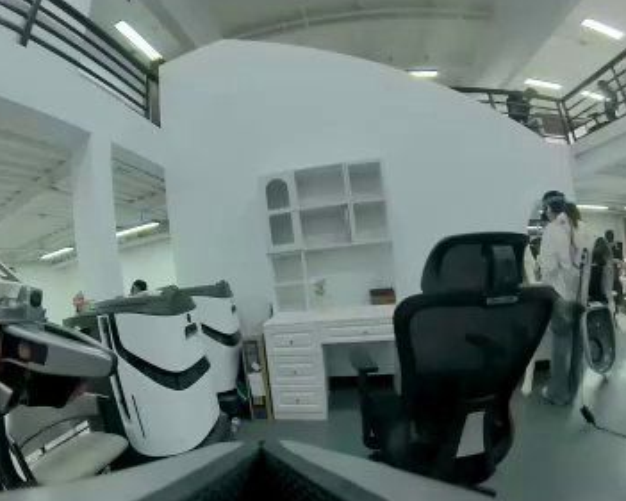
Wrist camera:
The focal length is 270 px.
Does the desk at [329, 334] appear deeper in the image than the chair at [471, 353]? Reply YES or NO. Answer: YES
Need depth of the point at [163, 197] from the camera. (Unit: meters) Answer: 4.000 m
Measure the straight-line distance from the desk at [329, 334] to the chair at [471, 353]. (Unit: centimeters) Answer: 114.7 cm
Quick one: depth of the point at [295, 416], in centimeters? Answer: 170.9 cm
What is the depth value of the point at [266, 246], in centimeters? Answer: 218.0 cm
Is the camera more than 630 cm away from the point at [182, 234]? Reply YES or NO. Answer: NO
